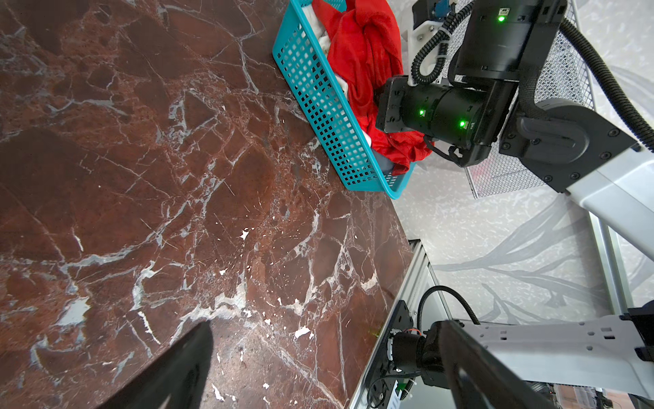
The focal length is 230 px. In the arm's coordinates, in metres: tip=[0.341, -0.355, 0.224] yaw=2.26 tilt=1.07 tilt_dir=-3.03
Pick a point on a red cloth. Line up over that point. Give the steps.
Red cloth: at (364, 57)
Going straight down, the gripper lands at: (176, 314)
Error right in the image: about 0.157 m
Error up in the image: about 0.343 m
Image right, in the arm's axes = (cos(yaw), sin(yaw)) = (cos(2.26), sin(2.26)) = (-0.636, 0.772)
Image up, in the arm's axes = (-sin(yaw), cos(yaw)) = (-0.772, -0.636)
Move = error right * image right + error up * image up = 0.157 * (-0.636, 0.772) + 0.343 * (-0.772, -0.636) = (-0.365, -0.097) m
Target = tip + move = (0.341, -0.355) + (-0.365, -0.097) = (-0.024, -0.452) m
Length of the move = sqrt((-0.365)^2 + (-0.097)^2) = 0.378 m
Lined up already (within 0.02 m)? 0.378 >= 0.02, so no
